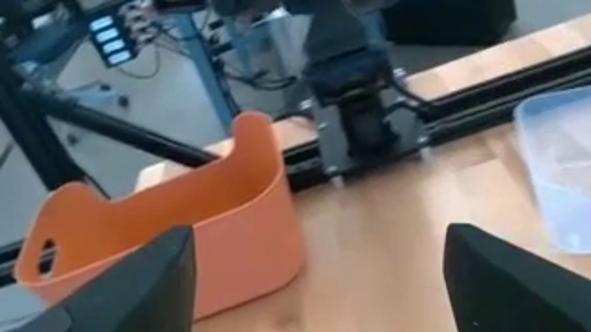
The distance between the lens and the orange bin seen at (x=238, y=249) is 20.7 in.
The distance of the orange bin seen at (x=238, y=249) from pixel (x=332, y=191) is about 7.3 in.
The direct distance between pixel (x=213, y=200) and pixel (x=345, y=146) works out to 6.6 in.
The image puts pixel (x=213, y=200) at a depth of 26.0 in.
